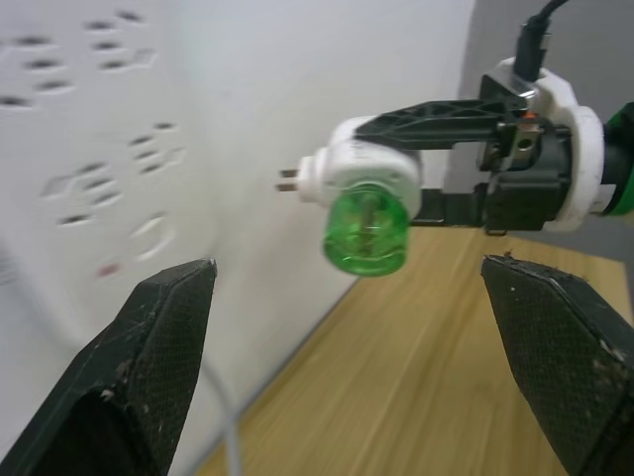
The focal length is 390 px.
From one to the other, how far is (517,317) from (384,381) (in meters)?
0.30

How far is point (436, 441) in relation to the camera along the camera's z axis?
313 millimetres

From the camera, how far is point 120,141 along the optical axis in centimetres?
14.3

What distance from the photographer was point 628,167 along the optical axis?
18.1 cm

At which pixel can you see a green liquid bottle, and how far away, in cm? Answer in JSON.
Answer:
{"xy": [366, 235], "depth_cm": 18.1}

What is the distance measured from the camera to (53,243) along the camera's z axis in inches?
5.05

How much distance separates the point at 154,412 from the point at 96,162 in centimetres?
10.4

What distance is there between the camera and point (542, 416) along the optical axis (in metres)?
0.07

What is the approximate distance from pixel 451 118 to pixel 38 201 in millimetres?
161

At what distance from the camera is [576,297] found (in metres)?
0.07

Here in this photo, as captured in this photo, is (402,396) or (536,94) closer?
(536,94)

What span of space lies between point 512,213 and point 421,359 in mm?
237

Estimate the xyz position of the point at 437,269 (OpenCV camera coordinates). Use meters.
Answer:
(0.165, 0.045, 0.532)

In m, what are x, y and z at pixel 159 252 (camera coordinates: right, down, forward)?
(-0.068, 0.007, 0.169)

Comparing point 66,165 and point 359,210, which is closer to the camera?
point 66,165

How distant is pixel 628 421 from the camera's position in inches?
2.23

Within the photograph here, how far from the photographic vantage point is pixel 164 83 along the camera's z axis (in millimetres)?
157
